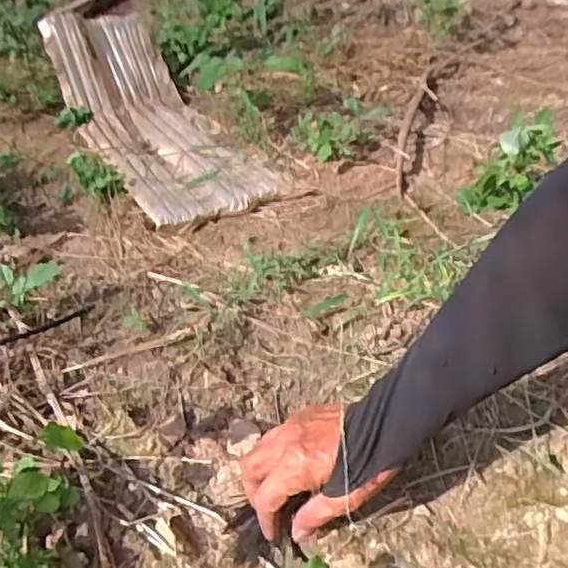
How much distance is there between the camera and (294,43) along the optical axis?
1455 millimetres

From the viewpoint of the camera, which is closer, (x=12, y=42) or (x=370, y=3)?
(x=12, y=42)

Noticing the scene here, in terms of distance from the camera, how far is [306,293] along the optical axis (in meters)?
0.77

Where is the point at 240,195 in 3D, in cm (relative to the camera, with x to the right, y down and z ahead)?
(-6.8, -13.9, 95.9)

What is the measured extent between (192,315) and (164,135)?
588 mm

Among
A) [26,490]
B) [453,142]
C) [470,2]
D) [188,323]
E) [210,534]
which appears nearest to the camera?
[26,490]

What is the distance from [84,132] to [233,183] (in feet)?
1.32

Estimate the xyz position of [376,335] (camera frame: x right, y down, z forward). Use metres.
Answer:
(0.106, 0.059, 0.700)

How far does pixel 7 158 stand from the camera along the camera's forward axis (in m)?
1.14

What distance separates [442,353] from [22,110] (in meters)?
1.24

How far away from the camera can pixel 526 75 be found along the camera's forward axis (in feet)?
4.45

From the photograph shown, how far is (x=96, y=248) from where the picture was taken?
906 mm

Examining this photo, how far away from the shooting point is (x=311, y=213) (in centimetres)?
93.2

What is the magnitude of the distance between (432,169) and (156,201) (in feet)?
1.53

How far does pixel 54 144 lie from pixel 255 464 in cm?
95.1

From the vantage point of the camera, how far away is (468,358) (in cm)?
41.9

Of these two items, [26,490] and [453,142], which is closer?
[26,490]

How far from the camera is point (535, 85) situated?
4.291 feet

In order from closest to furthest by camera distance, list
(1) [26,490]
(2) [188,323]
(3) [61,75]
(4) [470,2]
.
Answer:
(1) [26,490]
(2) [188,323]
(3) [61,75]
(4) [470,2]

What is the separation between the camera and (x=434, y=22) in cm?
142.9

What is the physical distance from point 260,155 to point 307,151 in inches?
3.39

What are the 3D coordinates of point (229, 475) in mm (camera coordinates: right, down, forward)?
(-50, 177, 567)

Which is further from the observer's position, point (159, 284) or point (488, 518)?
point (159, 284)
